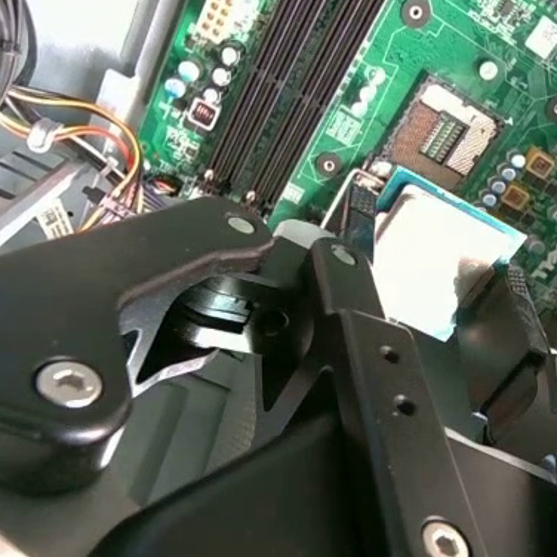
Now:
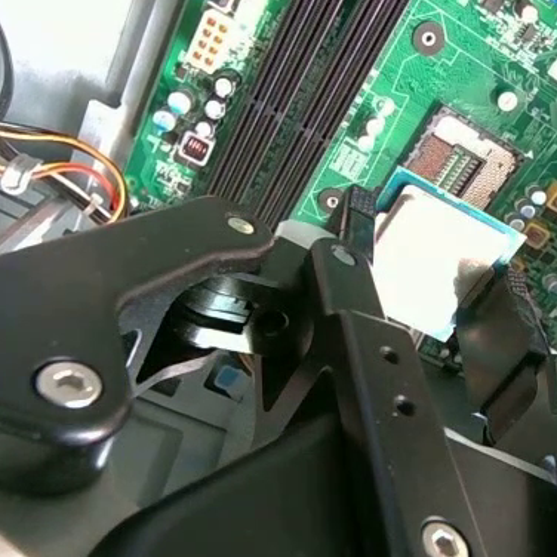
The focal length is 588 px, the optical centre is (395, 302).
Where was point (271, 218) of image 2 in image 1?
[272, 182]
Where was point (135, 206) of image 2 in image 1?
[147, 169]
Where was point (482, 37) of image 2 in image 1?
[464, 11]
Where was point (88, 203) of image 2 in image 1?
[104, 165]
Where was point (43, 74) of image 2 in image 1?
[63, 47]
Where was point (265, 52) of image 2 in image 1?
[267, 25]
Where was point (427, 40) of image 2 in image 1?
[414, 14]
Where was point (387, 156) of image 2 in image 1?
[379, 122]
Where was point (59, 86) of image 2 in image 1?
[78, 58]
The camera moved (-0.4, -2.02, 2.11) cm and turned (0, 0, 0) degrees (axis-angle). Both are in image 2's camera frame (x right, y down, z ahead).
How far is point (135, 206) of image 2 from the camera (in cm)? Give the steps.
Match in image 1: (147, 169)
Lens distortion: small
Without the rotation = (147, 169) rotated by (0, 0, 0) degrees = (147, 169)
Parallax in y = 169 - 206 = -37 px
Pixels from centre = 169 - 302 = -133 px
Depth = (focal length * move down - pixels from centre * move ahead) / parallax = (588 * (-2.02) - (-133) * 2.11) / (-37) = (-1187.76 - (-280.63)) / (-37) = -907.13 / (-37) = 24.5 cm
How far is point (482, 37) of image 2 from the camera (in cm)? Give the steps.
Match in image 1: (464, 11)
Lens distortion: small
Without the rotation = (464, 11) rotated by (0, 0, 0) degrees = (464, 11)
Parallax in y = 11 - 37 = -26 px
Pixels from centre = 11 - 302 = -291 px
Depth = (focal length * move down - pixels from centre * move ahead) / parallax = (588 * (-2.02) - (-291) * 2.11) / (-26) = (-1187.76 - (-614.01)) / (-26) = -573.75 / (-26) = 22.1 cm
